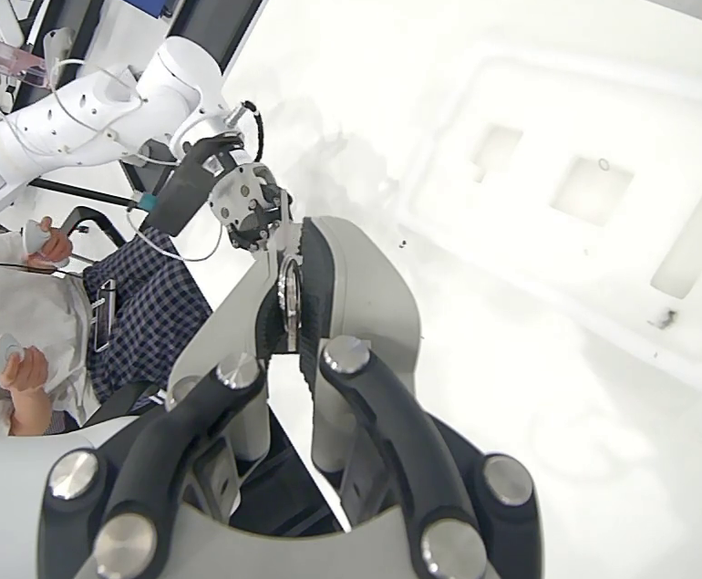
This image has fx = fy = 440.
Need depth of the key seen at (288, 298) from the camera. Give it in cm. ~11.3 centimeters.
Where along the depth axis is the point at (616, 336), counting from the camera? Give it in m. ~0.351 meters.
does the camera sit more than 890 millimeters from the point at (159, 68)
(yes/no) No.
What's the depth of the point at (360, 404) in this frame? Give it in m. ~0.078 meters.
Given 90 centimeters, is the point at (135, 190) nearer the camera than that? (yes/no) No.
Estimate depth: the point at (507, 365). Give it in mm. ~433 millimeters.
